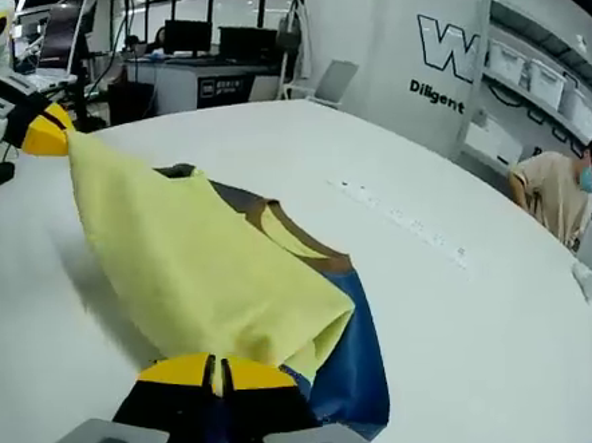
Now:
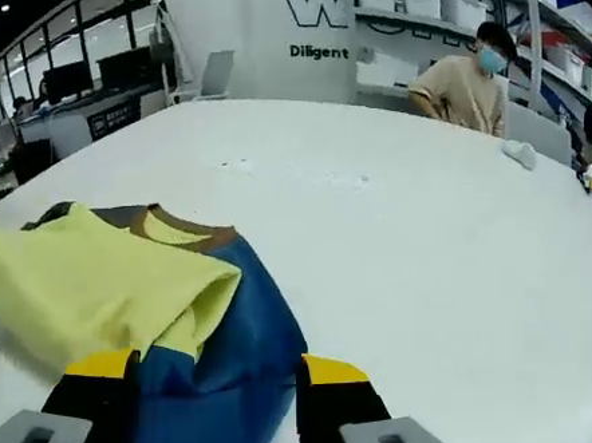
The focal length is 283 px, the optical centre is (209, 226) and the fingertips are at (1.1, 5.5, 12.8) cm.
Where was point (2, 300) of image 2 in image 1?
[118, 248]
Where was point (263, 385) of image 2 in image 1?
[351, 423]
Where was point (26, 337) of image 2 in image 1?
[136, 303]
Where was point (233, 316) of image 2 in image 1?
[338, 351]
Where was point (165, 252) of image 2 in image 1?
[287, 259]
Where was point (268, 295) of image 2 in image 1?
[368, 336]
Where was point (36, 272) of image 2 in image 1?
[169, 233]
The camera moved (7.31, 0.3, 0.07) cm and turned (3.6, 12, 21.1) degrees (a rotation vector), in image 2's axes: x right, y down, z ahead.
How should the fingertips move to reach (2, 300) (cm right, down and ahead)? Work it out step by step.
Match in image 1: (118, 248)
Lens distortion: too large to triangulate
Estimated depth: about 16.7 cm
Right of the camera: about -15.8 cm
Down from the camera: about 5.6 cm
From the fingertips = (right, down, depth) - fingertips = (-15.8, 5.6, 16.7) - (1.1, 5.5, 12.8) = (-16.9, 0.1, 3.9) cm
Between the fingers? no
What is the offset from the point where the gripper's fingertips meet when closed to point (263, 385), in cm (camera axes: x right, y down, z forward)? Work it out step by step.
Match in image 1: (351, 423)
Lens distortion: too large to triangulate
Estimated depth: about 14.7 cm
Right of the camera: about 3.2 cm
Down from the camera: about 9.5 cm
From the fingertips = (right, down, depth) - fingertips = (3.2, 9.5, 14.7) - (1.1, 5.5, 12.8) = (2.1, 4.0, 1.9) cm
Between the fingers? no
